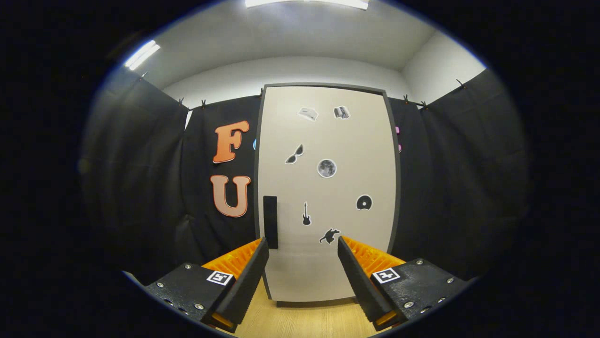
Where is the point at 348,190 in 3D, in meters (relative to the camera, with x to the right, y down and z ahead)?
(0.119, 0.060, 0.367)

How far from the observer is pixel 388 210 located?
0.353 metres

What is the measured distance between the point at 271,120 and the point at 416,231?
1268mm

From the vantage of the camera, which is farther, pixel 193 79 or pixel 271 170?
pixel 193 79

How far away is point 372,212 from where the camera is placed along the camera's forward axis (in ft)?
1.166

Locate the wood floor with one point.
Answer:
(304,322)

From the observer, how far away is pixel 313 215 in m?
0.360

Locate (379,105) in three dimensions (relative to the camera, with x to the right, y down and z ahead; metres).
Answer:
(0.246, -0.231, 0.402)

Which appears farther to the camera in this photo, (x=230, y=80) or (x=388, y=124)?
(x=230, y=80)

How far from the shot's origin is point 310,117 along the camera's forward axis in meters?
0.400

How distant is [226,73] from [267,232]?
1.659 meters

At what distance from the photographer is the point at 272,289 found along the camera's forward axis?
326 mm

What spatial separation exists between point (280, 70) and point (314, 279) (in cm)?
163.6

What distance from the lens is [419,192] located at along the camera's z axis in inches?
35.28

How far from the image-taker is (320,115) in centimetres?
40.0

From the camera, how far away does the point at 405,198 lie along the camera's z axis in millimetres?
902

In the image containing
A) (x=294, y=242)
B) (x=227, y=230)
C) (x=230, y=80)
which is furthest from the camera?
(x=230, y=80)

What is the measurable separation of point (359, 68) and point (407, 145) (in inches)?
39.24
